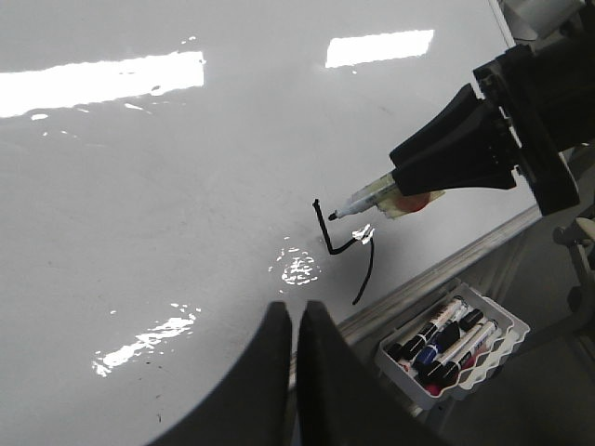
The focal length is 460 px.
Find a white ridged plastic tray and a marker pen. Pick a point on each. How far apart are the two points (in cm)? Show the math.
White ridged plastic tray: at (513, 330), depth ≈ 63.3 cm
Marker pen: at (447, 310), depth ≈ 59.5 cm
Offset across the image ≈ 10.8 cm
Depth offset = 63.3 - 59.5 = 3.8 cm
Straight-line distance = √(offset across the image² + depth offset²) = √(10.8² + 3.8²) = 11.4 cm
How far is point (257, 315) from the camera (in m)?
0.32
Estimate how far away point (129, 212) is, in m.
0.28
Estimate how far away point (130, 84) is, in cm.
30.5
